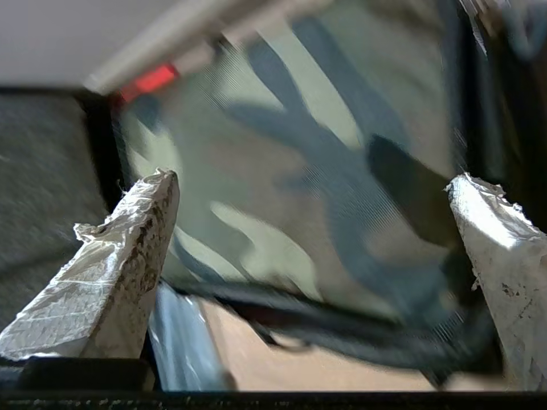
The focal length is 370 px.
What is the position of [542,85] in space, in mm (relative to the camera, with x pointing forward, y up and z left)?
(268, 90, -202)

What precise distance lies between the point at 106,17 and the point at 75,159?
0.263 metres

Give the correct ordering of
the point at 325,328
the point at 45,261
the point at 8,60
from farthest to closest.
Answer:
the point at 45,261, the point at 8,60, the point at 325,328

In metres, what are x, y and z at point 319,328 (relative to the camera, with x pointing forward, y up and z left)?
(0.256, -0.087, -0.032)

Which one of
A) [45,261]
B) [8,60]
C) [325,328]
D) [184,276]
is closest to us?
[325,328]

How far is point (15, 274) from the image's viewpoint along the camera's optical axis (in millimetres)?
557

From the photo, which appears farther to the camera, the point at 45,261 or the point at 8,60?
the point at 45,261

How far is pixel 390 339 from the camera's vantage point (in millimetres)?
222

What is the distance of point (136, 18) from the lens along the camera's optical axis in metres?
0.427

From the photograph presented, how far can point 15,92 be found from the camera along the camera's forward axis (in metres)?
0.561

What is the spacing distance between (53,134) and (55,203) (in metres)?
0.106

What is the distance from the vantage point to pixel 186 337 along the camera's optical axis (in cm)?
66.3

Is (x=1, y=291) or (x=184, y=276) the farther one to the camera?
(x=1, y=291)

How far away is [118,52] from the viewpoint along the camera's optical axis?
520 mm

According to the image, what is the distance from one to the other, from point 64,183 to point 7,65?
0.177 m

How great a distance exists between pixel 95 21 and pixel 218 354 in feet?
1.792

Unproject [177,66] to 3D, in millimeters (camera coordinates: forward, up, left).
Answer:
(563, 208, 144)

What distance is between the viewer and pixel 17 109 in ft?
1.799

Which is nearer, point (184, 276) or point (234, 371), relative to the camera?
point (184, 276)

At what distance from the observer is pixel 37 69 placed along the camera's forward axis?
526mm

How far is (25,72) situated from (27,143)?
100 mm

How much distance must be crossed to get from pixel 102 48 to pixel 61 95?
0.158m

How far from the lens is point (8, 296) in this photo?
0.549 m
